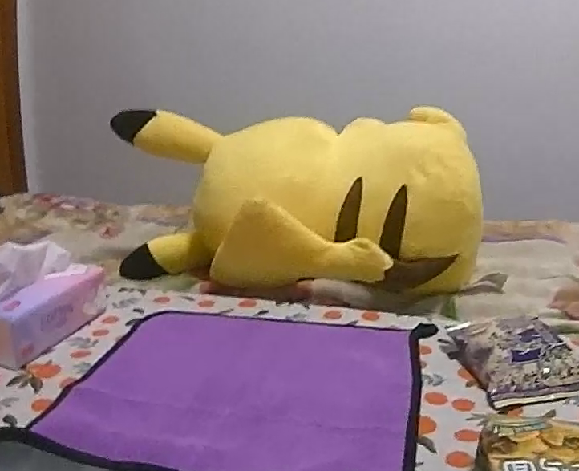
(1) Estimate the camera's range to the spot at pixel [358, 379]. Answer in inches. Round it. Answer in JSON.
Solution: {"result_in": 20}
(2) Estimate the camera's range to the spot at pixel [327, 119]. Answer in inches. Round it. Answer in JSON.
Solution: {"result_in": 73}
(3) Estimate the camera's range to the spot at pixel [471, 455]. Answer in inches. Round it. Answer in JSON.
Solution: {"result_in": 16}
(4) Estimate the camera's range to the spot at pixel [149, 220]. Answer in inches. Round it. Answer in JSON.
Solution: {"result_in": 44}
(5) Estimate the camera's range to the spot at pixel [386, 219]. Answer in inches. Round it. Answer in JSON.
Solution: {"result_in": 29}
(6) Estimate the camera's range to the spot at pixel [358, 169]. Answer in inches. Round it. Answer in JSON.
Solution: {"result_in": 30}
